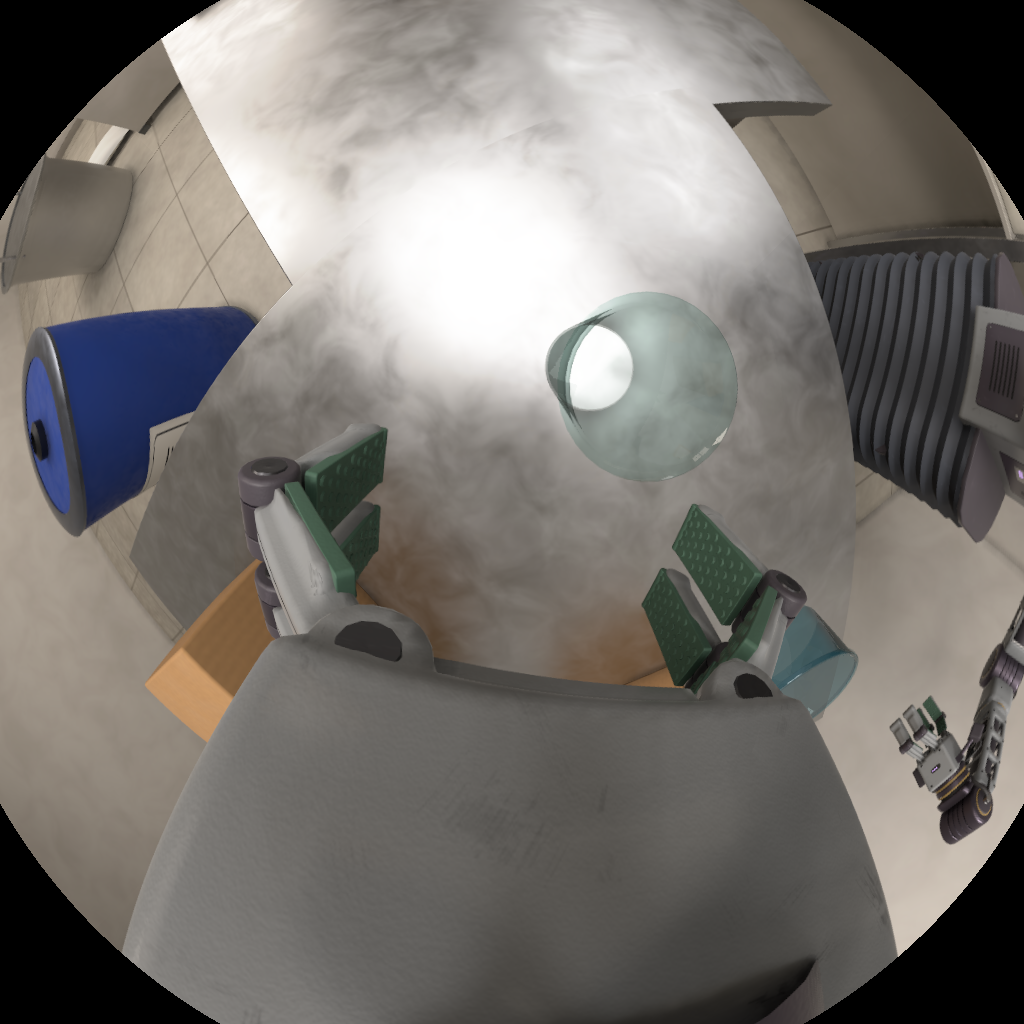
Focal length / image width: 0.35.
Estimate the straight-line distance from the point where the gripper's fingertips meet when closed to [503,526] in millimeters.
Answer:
234

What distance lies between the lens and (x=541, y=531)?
0.36 metres

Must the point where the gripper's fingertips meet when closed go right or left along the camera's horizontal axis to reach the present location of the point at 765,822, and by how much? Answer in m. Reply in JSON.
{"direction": "right", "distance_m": 0.020}

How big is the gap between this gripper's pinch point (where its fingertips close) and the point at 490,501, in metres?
0.22

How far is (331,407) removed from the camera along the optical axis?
1.017ft

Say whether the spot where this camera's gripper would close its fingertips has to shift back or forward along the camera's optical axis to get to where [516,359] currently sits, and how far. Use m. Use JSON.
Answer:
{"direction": "forward", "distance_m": 0.160}

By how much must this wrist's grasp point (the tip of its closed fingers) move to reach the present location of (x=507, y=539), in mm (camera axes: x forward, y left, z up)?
(240, 12, -23)

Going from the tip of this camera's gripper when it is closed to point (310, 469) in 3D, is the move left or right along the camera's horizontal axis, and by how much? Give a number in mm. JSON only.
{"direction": "left", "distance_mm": 54}

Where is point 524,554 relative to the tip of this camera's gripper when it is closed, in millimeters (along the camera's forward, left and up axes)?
(247, -6, -40)

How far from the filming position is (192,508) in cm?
36.9

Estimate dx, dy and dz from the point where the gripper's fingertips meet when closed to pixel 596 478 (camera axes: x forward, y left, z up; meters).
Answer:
(0.207, -0.074, 0.038)

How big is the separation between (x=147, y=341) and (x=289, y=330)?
82.1 cm

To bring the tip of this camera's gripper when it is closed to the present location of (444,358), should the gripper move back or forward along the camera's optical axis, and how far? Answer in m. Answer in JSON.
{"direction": "forward", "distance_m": 0.161}

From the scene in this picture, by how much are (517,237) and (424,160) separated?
4.89 inches

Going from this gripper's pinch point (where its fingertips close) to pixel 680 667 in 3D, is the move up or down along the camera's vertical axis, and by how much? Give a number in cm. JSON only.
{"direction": "down", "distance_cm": 4.7}

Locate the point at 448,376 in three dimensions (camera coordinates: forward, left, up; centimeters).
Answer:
(29.7, 5.6, 12.0)

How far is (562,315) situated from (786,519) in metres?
0.35

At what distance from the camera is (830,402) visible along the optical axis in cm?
27.8

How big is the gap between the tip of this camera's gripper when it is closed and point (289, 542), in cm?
8.8

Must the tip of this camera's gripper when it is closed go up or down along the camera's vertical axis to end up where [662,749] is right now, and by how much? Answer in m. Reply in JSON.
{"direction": "down", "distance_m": 0.020}
